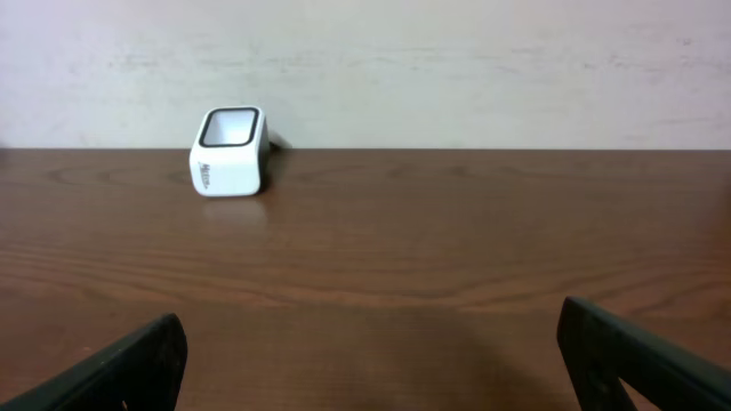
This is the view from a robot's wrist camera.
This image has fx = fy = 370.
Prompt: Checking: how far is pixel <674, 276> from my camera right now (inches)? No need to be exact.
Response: 13 in, roughly.

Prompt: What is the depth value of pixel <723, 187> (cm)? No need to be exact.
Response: Roughly 48 cm.

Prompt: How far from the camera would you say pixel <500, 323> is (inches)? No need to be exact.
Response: 12 in or so.

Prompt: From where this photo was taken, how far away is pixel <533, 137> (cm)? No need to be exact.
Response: 58 cm.

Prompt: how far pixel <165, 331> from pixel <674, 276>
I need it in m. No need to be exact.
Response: About 0.43 m.

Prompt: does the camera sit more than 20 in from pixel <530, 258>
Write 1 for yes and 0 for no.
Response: 0

